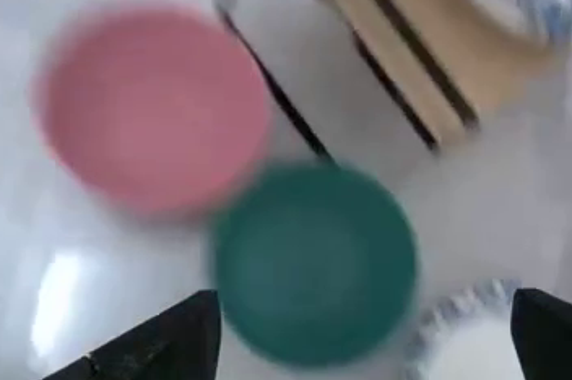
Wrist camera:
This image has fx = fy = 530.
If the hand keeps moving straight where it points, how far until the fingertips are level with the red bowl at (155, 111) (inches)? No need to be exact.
~13 in
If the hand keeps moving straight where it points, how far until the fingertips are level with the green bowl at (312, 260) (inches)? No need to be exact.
~12 in
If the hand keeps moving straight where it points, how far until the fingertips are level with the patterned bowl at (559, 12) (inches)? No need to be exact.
~8 in
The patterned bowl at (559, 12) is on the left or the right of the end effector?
Right
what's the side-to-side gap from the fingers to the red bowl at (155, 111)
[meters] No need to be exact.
0.14 m left
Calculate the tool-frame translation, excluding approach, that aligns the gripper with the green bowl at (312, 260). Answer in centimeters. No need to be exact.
2 cm left; 12 cm down
